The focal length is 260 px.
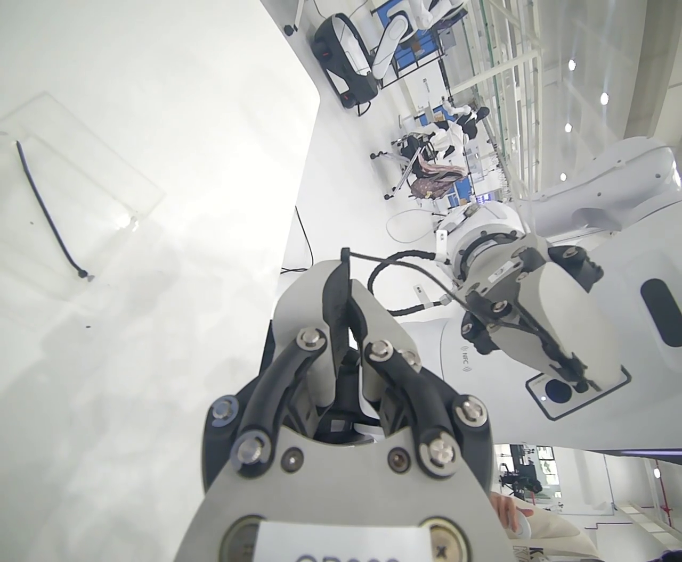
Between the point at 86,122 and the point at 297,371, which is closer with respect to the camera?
the point at 297,371

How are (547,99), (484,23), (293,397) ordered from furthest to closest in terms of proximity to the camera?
(547,99) > (484,23) > (293,397)

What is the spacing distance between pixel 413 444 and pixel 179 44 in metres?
0.44

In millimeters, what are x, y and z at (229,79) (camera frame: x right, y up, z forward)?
(-165, 281, 340)

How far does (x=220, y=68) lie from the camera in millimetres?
328

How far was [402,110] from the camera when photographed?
4.29 metres

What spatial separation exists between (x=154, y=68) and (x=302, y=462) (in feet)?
1.24

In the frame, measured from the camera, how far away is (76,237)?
0.17m

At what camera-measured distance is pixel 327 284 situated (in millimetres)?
106

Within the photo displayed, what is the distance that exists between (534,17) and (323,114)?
4699 mm

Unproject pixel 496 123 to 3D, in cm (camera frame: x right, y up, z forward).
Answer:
(301.2, 318.0, 496.2)

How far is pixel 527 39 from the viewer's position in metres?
3.97

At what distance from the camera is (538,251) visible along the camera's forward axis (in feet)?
0.50

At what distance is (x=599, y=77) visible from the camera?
345.6 cm

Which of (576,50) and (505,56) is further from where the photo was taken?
(505,56)

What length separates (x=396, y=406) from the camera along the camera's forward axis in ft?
0.26

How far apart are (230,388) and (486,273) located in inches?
10.17
